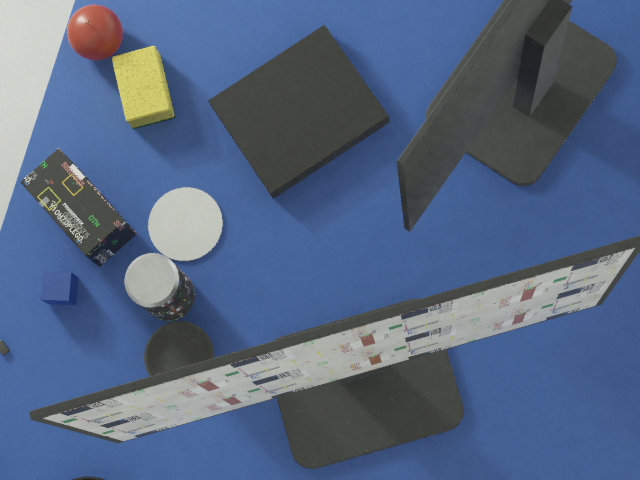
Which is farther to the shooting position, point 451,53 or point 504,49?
point 451,53

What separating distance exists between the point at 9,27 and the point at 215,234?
3.573 ft

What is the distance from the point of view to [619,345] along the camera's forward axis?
5.721 feet

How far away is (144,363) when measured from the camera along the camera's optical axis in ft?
5.815

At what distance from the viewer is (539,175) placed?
178.6 centimetres

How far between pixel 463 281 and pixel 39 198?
542 millimetres

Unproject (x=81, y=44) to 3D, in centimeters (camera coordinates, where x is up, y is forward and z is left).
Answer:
(25.3, 182.2, 30.8)

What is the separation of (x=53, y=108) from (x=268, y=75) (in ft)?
0.960

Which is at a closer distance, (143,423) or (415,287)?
(143,423)

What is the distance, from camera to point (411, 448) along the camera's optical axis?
5.707ft

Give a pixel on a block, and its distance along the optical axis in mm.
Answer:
(59, 288), 1780 mm

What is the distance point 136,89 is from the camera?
1.821 metres

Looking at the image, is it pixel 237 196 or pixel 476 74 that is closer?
pixel 476 74

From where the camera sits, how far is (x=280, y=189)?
179.8 cm

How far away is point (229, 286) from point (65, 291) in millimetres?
207

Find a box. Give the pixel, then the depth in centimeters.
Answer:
(299, 111), 180.8 centimeters

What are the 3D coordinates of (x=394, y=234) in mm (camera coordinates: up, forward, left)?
(7, 1796, -95)

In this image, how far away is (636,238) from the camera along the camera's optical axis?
1.267m

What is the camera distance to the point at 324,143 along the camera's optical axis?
5.896 feet
